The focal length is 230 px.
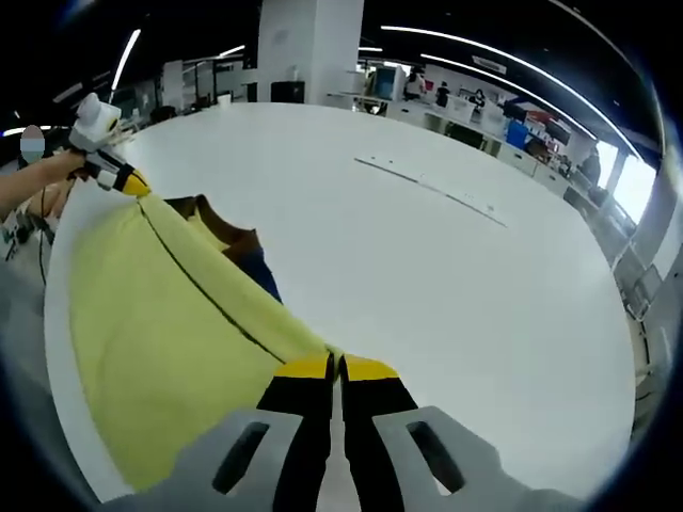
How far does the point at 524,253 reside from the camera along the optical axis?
0.781 feet

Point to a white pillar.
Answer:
(305, 52)

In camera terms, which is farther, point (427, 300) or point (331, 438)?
point (427, 300)

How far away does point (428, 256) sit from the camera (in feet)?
0.705

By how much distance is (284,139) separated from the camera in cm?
46.9

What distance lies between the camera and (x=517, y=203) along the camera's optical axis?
14.33 inches

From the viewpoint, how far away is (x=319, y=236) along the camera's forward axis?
22.3 cm

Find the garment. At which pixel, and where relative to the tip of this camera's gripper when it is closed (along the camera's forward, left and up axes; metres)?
[161, 319], offset (0.004, 0.148, 0.007)

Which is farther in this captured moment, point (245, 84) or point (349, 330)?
point (245, 84)

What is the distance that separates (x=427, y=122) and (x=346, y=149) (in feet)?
6.707

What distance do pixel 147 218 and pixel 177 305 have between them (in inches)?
6.23

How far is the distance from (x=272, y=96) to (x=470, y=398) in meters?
3.015

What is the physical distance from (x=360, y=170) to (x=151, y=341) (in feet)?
1.187

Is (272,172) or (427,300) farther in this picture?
(272,172)

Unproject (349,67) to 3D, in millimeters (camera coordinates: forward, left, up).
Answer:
(2327, -173, 2643)

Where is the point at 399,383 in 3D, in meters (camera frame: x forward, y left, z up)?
(0.079, -0.025, -0.051)

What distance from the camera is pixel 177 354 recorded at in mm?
116

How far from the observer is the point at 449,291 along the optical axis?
184 millimetres

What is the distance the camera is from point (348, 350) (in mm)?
141
